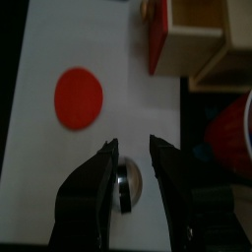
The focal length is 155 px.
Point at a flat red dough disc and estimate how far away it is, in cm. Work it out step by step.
Pixel: (79, 96)
Edge pixels: (54, 98), (102, 98)
Span in pixels = 102 - 54 = 48 px
Physical span ~ 8.0 cm
Distance = focal length * physical span / span in pixels = 155 * 8.0 / 48 = 25.8 cm
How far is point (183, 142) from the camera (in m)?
0.267
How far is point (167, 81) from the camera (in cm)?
28.1
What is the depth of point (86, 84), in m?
0.262
